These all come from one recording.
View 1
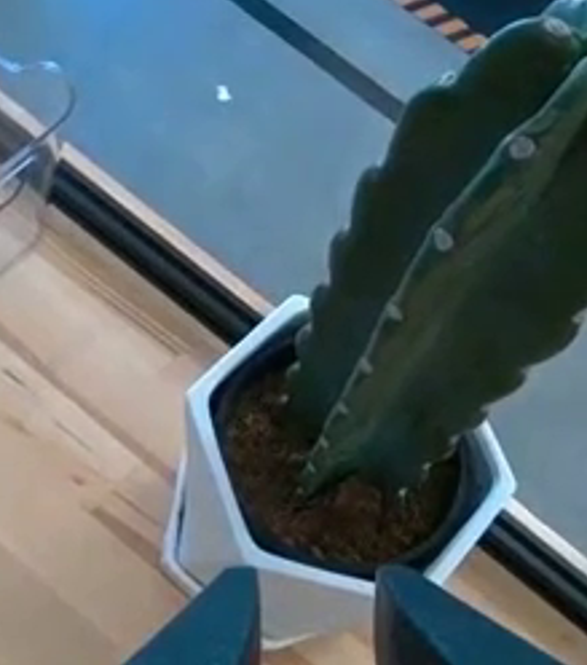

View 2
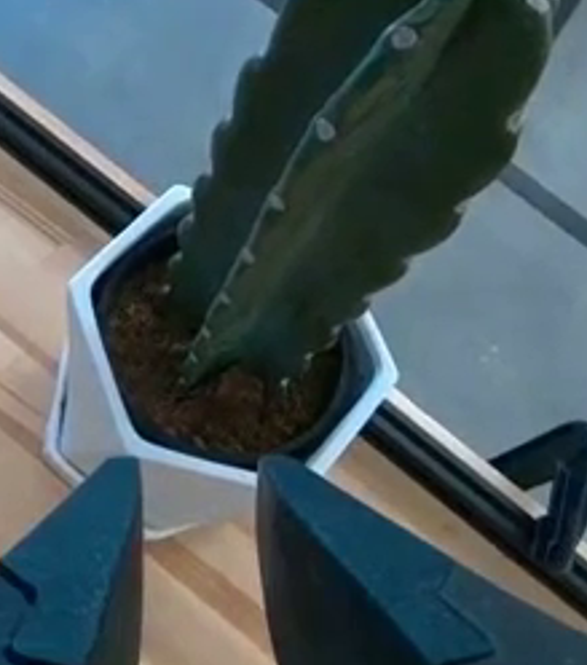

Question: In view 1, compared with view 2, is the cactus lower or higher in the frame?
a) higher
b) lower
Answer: b

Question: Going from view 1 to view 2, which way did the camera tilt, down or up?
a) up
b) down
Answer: b

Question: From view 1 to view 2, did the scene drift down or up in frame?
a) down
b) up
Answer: b

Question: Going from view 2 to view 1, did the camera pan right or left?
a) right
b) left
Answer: b

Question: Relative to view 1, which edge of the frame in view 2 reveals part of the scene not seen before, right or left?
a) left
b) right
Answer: b

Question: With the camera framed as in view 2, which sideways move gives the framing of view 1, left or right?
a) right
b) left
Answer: b

